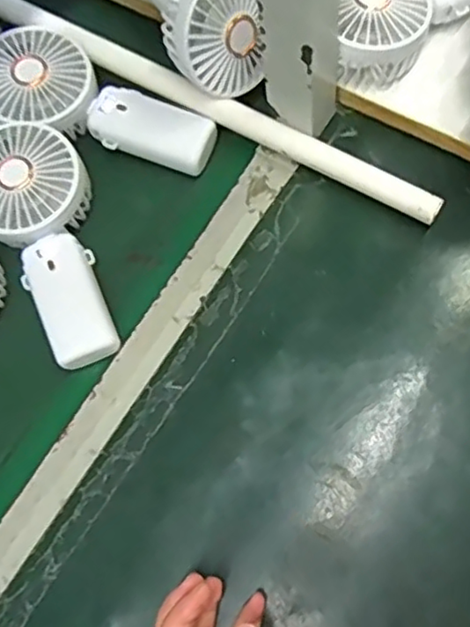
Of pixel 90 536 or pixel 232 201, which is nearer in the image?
pixel 90 536

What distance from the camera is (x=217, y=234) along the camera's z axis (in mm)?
490

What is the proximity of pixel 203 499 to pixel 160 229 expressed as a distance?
0.701 ft

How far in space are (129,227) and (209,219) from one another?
0.061m

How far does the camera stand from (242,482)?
411 mm

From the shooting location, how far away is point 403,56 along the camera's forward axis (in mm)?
475

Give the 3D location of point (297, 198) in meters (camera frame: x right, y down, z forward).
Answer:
(0.049, -0.084, 0.486)

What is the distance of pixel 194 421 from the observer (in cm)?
42.7

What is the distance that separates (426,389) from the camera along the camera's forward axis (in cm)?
41.9

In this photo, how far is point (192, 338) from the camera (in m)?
0.452

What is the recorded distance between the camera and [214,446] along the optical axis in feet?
1.382

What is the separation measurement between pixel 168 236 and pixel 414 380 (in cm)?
22.0

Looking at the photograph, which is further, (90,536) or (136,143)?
(136,143)

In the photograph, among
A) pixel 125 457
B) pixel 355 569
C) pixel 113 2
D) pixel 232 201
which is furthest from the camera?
pixel 113 2

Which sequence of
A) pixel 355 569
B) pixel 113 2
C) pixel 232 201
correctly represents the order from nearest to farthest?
pixel 355 569 → pixel 232 201 → pixel 113 2

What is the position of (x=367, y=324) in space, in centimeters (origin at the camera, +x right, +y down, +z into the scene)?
(9.6, 0.9, 44.6)

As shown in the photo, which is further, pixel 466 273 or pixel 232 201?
pixel 232 201

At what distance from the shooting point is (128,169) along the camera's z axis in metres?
0.522

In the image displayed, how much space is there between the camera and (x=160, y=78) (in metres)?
0.526

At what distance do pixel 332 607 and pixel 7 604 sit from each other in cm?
20.5

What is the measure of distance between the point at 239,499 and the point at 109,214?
0.799 feet

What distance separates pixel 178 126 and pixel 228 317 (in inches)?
6.34

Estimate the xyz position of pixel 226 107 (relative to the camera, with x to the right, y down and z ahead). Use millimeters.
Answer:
(-4, -153, 506)
